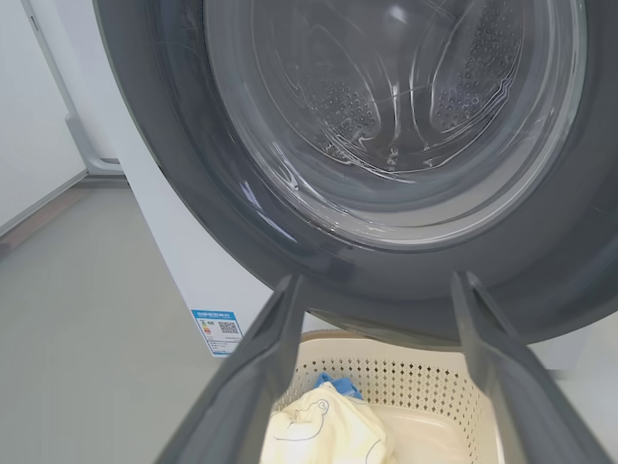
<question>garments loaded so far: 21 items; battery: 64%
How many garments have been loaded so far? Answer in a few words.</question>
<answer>21 items</answer>
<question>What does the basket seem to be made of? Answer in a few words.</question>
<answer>Beige plastic</answer>
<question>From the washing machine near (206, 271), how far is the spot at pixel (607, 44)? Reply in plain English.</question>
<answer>That's roughly 487 mm.</answer>
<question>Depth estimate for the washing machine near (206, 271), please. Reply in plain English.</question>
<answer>That's 516 mm.</answer>
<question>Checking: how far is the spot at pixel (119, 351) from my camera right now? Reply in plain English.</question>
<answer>The camera is 718 mm from the spot at pixel (119, 351).</answer>
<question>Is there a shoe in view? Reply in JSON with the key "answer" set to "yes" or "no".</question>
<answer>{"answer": "no"}</answer>
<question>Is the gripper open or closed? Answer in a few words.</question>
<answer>It's open</answer>
